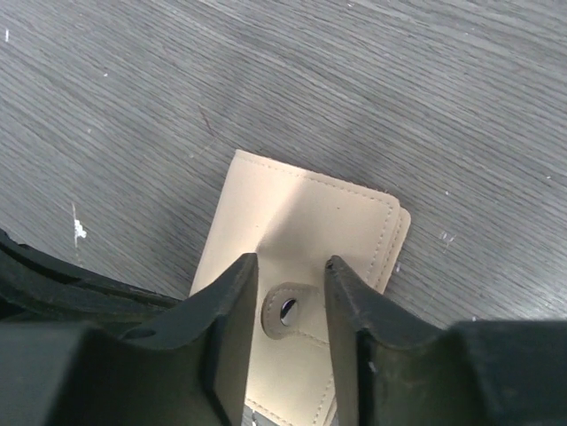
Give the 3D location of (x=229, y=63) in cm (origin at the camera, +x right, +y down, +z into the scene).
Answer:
(-2.5, -6.9, 17.9)

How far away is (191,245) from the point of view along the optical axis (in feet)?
0.61

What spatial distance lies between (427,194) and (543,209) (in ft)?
0.14

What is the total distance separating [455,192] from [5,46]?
256mm

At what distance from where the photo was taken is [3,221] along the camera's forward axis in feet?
0.75

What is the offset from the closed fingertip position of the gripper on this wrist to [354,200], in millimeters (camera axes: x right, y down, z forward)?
(26, -25, 0)

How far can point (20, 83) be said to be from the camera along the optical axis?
0.22m

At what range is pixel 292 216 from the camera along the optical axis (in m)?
0.16

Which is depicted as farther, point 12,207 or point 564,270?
point 12,207

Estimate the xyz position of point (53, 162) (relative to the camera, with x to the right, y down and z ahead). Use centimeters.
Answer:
(-12.6, -2.8, 21.4)

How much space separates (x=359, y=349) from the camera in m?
0.07

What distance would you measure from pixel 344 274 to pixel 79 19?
0.20 m

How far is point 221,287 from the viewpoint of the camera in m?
0.10

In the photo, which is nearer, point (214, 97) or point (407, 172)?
point (407, 172)

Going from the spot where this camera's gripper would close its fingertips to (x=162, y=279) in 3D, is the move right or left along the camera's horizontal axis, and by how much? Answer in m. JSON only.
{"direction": "left", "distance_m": 0.062}

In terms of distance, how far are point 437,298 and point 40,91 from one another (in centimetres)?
23.2

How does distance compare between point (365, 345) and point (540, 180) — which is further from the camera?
point (540, 180)

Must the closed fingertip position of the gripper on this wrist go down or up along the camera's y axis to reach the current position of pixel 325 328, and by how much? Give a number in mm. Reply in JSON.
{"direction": "down", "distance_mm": 27}

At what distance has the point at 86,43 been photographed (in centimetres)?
20.6

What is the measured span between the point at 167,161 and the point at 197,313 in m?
0.12

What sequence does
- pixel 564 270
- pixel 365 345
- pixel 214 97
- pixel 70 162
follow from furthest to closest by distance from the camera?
pixel 70 162, pixel 214 97, pixel 564 270, pixel 365 345

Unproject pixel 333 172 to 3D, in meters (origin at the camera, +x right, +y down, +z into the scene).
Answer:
(0.022, -0.017, 0.163)

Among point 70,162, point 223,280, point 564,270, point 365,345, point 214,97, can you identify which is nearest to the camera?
point 365,345

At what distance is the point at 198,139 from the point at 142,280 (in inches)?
3.01

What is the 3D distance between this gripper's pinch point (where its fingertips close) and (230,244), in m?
0.03

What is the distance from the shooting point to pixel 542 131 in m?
0.14

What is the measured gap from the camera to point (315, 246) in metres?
0.15
